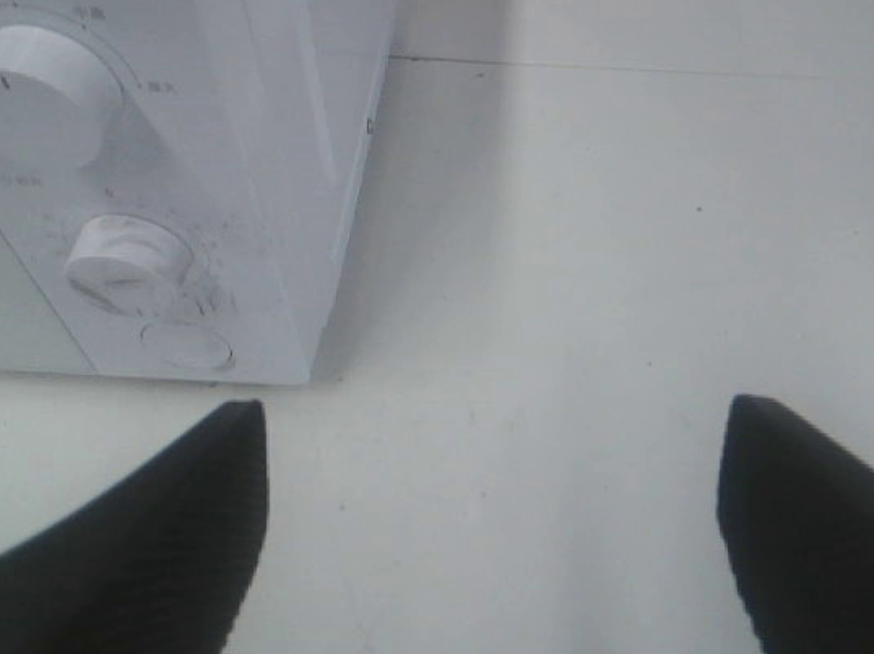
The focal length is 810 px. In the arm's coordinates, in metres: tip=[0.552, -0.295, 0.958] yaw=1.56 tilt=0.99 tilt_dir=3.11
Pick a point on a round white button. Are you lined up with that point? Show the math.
Round white button: at (129, 265)
Going straight down, the gripper lands: below the picture
Error right in the picture ~ -0.111 m
Error up in the picture ~ 0.106 m
Picture right, in the arm's axes = (cos(yaw), sin(yaw)) = (cos(1.56), sin(1.56)) = (0.011, 1.000)
Picture up, in the arm's axes = (-sin(yaw), cos(yaw)) = (-1.000, 0.011)
Move = error right * picture right + error up * picture up = -0.111 * (0.011, 1.000) + 0.106 * (-1.000, 0.011) = (-0.107, -0.110) m
Goal = tip + move = (0.552, -0.295) + (-0.107, -0.110) = (0.445, -0.405) m
Distance to move = sqrt((-0.107)**2 + (-0.110)**2) = 0.153 m
Lined up (within 0.02 m)? 0.153 >= 0.02, so no
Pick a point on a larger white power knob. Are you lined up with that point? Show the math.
Larger white power knob: at (49, 99)
Going straight down, the gripper lands: below the picture
Error right in the picture ~ -0.112 m
Error up in the picture ~ 0.110 m
Picture right, in the arm's axes = (cos(yaw), sin(yaw)) = (cos(1.56), sin(1.56)) = (0.011, 1.000)
Picture up, in the arm's axes = (-sin(yaw), cos(yaw)) = (-1.000, 0.011)
Move = error right * picture right + error up * picture up = -0.112 * (0.011, 1.000) + 0.110 * (-1.000, 0.011) = (-0.111, -0.111) m
Goal = tip + move = (0.552, -0.295) + (-0.111, -0.111) = (0.441, -0.406) m
Distance to move = sqrt((-0.111)**2 + (-0.111)**2) = 0.157 m
Lined up (within 0.02 m)? 0.157 >= 0.02, so no
